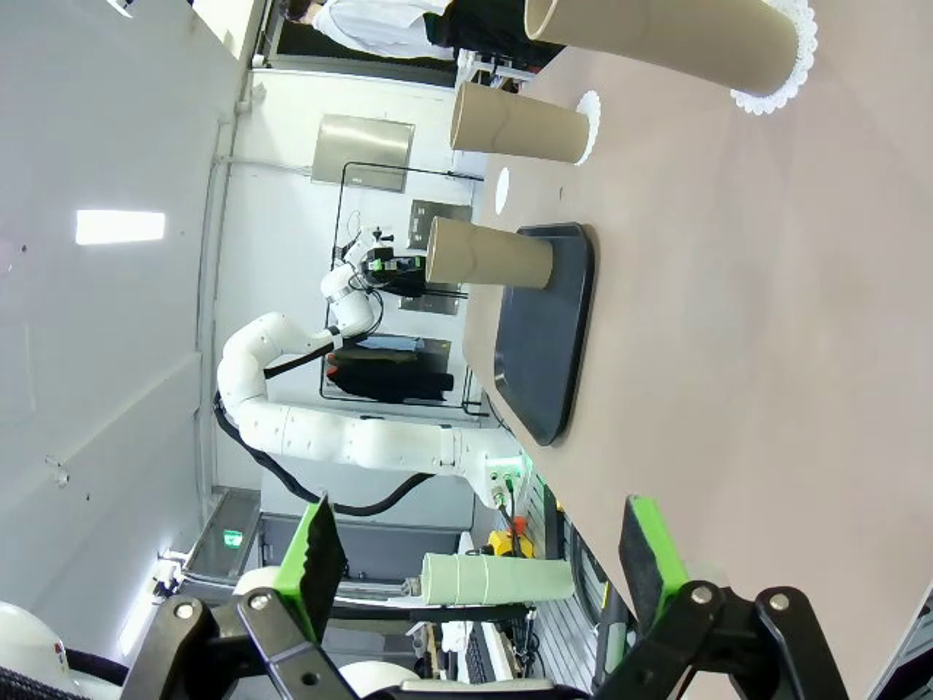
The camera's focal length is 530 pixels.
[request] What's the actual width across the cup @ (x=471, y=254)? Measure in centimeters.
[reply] To fit around the cup @ (x=471, y=254), the fingers should spread 6.9 centimeters.
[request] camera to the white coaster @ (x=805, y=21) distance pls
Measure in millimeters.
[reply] The white coaster @ (x=805, y=21) has a depth from the camera of 228 millimeters.
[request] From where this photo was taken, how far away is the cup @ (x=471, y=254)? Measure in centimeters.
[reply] The distance from the camera to the cup @ (x=471, y=254) is 64.1 centimeters.
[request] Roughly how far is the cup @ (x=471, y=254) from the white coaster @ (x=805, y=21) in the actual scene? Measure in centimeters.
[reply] distance from the cup @ (x=471, y=254) to the white coaster @ (x=805, y=21) is roughly 46.8 centimeters
